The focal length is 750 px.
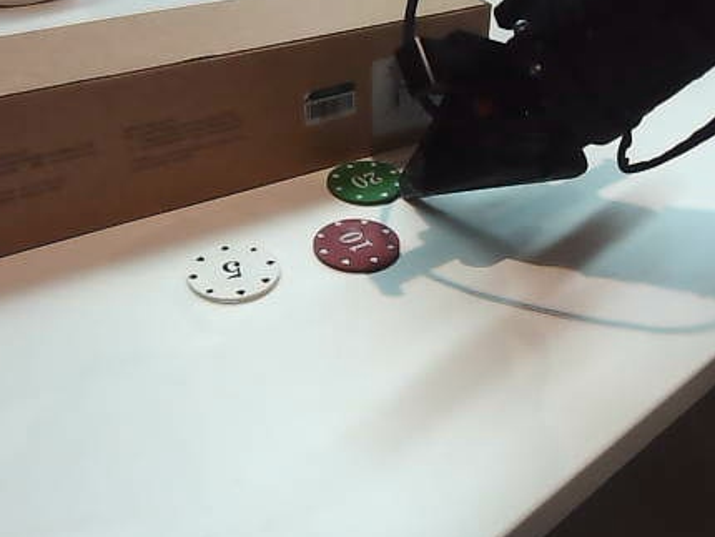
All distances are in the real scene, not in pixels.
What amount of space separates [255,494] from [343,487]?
2.7 cm

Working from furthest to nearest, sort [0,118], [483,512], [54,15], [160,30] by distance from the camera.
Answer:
[54,15] > [160,30] > [0,118] > [483,512]

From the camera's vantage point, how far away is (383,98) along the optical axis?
0.389m

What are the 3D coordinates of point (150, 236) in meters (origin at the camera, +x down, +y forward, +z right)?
(-0.013, 0.342, -0.090)

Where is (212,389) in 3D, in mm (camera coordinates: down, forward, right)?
(43, 267, -51)

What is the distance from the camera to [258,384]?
0.269 meters

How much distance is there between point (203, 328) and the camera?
11.55 inches

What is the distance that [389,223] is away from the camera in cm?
35.2

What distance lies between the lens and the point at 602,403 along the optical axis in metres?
0.260

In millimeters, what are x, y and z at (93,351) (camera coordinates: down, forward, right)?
(31, 283, -96)

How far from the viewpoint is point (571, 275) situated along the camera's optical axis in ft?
1.050

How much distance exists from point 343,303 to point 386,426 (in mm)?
68

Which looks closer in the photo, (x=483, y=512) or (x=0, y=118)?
(x=483, y=512)

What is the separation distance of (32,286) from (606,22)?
0.784ft

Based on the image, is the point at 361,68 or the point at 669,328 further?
the point at 361,68

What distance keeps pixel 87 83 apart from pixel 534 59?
0.174m

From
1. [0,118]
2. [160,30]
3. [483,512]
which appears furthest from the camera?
[160,30]

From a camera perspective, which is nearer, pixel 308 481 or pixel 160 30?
pixel 308 481

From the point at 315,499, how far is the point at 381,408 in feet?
0.142

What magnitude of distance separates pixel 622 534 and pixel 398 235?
34.18 inches

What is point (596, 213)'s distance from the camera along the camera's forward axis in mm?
360

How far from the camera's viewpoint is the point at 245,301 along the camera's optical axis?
0.306 m

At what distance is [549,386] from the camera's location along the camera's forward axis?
26.7 centimetres
